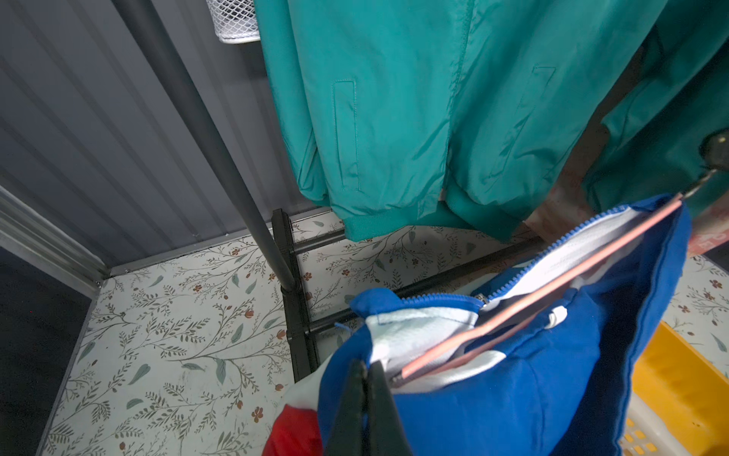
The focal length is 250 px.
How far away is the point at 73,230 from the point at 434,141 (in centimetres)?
66.3

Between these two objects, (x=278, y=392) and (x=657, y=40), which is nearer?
(x=657, y=40)

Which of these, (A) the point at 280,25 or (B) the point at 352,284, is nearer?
(A) the point at 280,25

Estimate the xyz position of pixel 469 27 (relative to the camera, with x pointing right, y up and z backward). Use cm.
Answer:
(9.8, 17.5, -23.8)

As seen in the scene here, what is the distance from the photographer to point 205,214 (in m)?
0.549

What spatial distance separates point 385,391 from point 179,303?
1.763 ft

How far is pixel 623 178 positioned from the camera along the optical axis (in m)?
0.276

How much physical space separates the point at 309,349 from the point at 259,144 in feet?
1.172

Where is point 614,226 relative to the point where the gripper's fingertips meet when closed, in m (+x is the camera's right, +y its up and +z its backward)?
(0.171, 0.051, -0.079)

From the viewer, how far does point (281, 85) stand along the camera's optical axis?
28.3 centimetres

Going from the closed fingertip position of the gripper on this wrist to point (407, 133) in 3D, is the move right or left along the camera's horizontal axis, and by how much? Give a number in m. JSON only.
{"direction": "right", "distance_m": 0.046}

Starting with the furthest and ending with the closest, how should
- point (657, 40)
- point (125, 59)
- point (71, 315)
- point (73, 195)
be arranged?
1. point (71, 315)
2. point (73, 195)
3. point (125, 59)
4. point (657, 40)

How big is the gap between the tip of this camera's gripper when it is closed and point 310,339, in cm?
33.0

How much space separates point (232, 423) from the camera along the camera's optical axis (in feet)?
1.163

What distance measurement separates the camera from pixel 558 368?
157 mm

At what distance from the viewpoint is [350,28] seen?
0.226m

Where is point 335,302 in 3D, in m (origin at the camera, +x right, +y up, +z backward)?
(-0.053, -0.125, -0.459)

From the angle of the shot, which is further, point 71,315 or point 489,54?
point 71,315

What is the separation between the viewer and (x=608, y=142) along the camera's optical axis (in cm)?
25.8

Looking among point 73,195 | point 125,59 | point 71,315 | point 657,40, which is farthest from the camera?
point 71,315

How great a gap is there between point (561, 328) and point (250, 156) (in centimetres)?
51.9

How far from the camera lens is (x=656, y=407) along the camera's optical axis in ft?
1.113

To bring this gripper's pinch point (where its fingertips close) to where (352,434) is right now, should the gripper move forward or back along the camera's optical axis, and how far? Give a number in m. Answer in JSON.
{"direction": "back", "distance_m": 0.033}

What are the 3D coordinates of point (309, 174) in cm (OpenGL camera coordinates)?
(-7.9, 7.1, -36.5)

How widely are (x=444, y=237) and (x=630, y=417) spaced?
13.39 inches

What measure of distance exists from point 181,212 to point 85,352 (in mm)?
263

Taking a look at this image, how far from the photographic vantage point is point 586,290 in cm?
18.9
